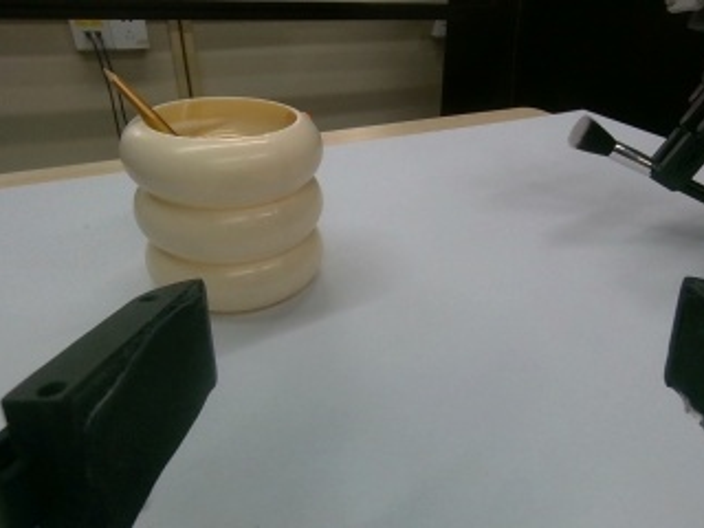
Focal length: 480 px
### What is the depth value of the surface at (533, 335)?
About 26.6 cm

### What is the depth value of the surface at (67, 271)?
About 31.1 cm

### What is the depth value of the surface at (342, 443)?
About 20.7 cm

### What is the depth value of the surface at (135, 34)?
About 130.2 cm

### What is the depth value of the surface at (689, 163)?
About 31.8 cm

